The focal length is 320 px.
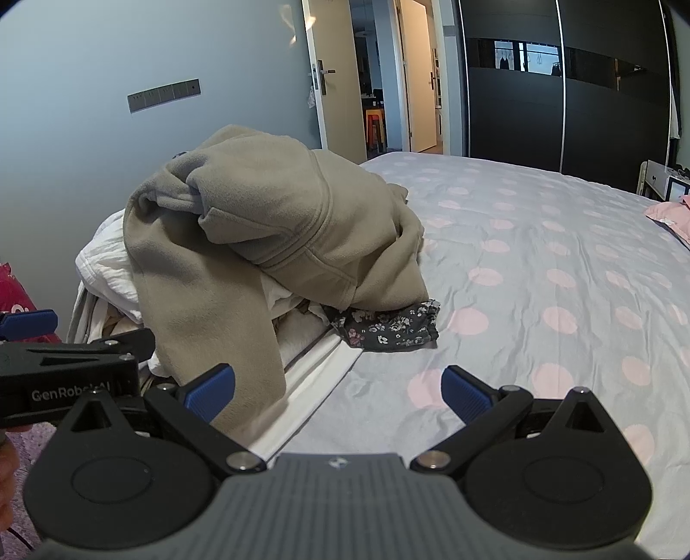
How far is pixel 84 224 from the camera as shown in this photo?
112.2cm

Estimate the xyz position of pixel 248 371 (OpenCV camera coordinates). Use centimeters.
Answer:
(-10.0, 9.4, 33.9)

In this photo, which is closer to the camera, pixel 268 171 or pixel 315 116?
pixel 268 171

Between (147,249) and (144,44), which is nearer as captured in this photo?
(147,249)

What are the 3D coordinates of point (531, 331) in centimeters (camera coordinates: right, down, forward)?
(31.2, 7.1, 45.1)

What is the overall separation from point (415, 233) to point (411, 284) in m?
0.111

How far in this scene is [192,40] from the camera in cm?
119.6

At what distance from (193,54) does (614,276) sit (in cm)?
199.2

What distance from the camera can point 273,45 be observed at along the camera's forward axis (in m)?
1.602

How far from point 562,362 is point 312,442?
1.226 ft

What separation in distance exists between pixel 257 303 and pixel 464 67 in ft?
8.211

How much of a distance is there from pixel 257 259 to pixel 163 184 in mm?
154

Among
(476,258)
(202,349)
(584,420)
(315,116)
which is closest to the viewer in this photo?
(584,420)

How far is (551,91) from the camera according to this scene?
5.304 feet

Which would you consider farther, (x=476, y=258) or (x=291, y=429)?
(x=476, y=258)

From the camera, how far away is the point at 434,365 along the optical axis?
42.3cm

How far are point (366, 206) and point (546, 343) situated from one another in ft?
1.170

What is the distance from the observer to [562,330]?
1.447 feet

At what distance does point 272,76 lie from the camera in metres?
1.688

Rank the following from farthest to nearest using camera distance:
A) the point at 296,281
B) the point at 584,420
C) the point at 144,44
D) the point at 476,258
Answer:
1. the point at 144,44
2. the point at 476,258
3. the point at 296,281
4. the point at 584,420

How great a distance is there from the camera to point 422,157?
5.011 feet

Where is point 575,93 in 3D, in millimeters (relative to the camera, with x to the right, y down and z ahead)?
(1688, -1381, 1501)

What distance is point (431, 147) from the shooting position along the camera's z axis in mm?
3738
